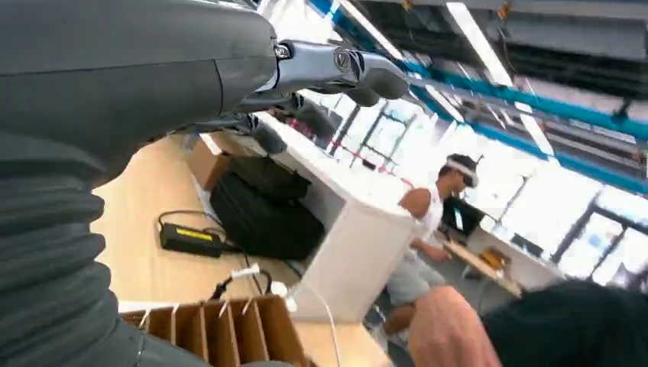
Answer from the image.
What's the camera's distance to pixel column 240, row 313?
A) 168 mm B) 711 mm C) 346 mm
C
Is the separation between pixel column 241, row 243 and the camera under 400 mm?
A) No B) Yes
A
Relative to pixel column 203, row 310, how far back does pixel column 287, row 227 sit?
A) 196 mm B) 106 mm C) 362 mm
C
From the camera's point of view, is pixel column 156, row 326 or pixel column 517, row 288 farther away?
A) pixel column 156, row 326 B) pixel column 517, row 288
B
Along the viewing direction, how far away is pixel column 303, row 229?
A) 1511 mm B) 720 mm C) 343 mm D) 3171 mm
B
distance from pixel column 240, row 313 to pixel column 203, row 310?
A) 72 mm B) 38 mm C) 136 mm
B
